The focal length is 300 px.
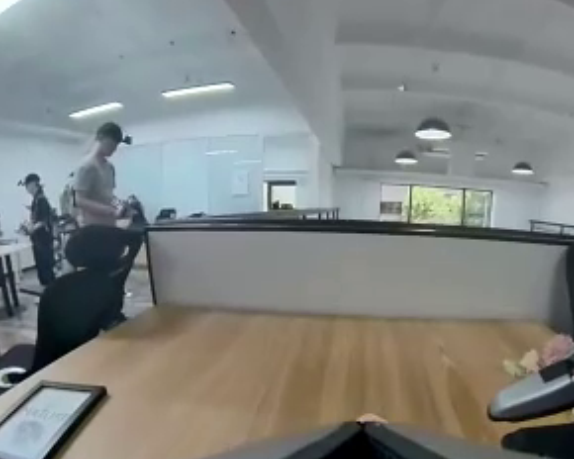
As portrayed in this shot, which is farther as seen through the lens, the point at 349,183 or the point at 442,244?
the point at 349,183

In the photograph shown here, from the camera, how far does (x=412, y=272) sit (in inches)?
30.89

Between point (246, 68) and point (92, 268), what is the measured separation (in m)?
5.304

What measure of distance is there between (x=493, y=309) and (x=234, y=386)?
2.461 ft

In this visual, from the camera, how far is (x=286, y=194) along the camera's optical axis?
5.889 meters

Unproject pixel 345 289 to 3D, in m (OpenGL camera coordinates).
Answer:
(0.164, -0.172, -0.834)

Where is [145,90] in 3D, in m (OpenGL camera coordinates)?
(-2.754, 2.676, -5.641)

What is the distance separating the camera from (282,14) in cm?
186.7

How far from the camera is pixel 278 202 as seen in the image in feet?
19.435

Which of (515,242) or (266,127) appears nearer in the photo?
(515,242)

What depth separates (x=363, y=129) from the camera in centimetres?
616.2

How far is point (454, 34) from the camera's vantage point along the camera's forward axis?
376.9cm

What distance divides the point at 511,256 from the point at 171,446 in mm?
926

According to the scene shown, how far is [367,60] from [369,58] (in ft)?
0.182

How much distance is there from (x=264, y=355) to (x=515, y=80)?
6.206 metres

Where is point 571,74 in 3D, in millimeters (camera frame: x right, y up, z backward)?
(4590, 3014, -3520)

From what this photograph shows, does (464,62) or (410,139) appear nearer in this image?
(464,62)

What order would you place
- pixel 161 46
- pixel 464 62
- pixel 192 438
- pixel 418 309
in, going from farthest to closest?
1. pixel 161 46
2. pixel 464 62
3. pixel 418 309
4. pixel 192 438

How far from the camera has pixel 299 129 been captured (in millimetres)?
5691

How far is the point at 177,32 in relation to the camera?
452.3cm

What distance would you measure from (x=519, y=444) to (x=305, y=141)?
5.873 metres

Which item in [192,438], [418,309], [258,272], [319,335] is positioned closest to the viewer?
[192,438]

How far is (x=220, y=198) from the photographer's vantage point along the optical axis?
5.969m
